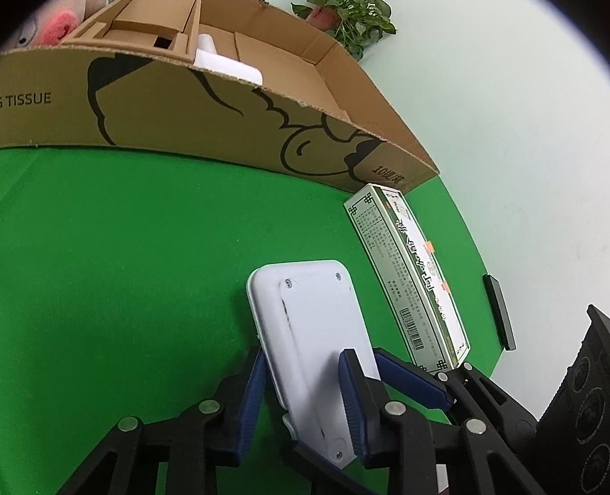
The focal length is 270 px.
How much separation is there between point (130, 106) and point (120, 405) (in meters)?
0.144

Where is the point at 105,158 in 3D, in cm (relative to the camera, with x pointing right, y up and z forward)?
(-11.8, 5.8, 12.6)

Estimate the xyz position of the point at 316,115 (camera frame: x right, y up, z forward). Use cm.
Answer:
(0.7, 8.4, 15.9)

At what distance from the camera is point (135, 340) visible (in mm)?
97

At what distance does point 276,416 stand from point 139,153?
0.173m

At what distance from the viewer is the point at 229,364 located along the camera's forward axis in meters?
0.118

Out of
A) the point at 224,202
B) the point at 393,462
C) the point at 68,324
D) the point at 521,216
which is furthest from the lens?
the point at 521,216

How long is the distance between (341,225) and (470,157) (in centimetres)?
60.6

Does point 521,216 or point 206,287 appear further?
point 521,216

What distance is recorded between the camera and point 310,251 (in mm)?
191

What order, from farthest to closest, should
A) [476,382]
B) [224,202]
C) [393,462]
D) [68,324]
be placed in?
1. [224,202]
2. [476,382]
3. [68,324]
4. [393,462]

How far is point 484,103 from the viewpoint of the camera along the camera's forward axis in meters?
0.565

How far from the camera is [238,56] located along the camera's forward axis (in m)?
0.294

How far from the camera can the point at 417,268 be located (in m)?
0.207

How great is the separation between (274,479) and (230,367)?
0.207ft

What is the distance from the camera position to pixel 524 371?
460mm

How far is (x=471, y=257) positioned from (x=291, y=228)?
0.475 m

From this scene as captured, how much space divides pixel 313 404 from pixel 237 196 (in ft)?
0.434

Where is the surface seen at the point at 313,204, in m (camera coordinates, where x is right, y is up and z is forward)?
(0.007, 0.035, 0.220)

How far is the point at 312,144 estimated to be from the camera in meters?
0.187

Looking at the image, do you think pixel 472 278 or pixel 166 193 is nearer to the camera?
pixel 166 193

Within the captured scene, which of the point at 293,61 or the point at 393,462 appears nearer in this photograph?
the point at 393,462

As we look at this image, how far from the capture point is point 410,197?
0.391 m
